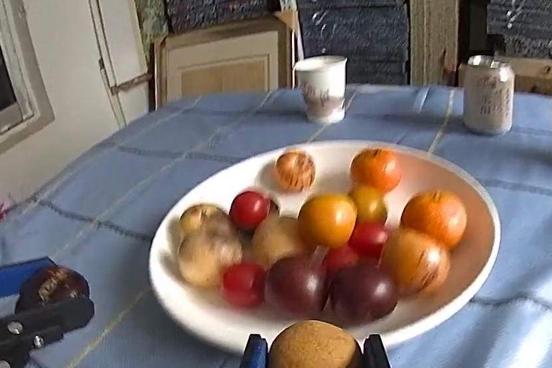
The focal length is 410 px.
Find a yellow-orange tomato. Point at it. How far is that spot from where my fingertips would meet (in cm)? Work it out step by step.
Where the fingertips would meet: at (320, 356), depth ≈ 12.9 cm
Yellow-orange tomato: at (437, 212), depth ≈ 26.8 cm
Ahead = object depth - fingertip depth = 26.8 - 12.9 = 13.9 cm
Right of the fingertips ≈ 8.0 cm
Down from the fingertips ≈ -5.8 cm
Straight-line distance = sqrt(ahead^2 + right^2 + down^2) = sqrt(13.9^2 + 8.0^2 + (-5.8)^2) = 17.1 cm
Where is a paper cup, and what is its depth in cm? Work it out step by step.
Location: (319, 77)
Edges: (300, 89), (344, 89)
Span in pixels = 344 - 300 = 44 px
True span ≈ 6.0 cm
Depth = focal length * true span / span in pixels = 410 * 6.0 / 44 = 55.9 cm
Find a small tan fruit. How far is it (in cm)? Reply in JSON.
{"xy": [315, 361], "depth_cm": 11.2}
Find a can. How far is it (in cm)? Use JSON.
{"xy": [488, 80], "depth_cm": 42.5}
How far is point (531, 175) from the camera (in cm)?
37.9
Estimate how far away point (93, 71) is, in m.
1.323
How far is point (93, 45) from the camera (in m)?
1.286
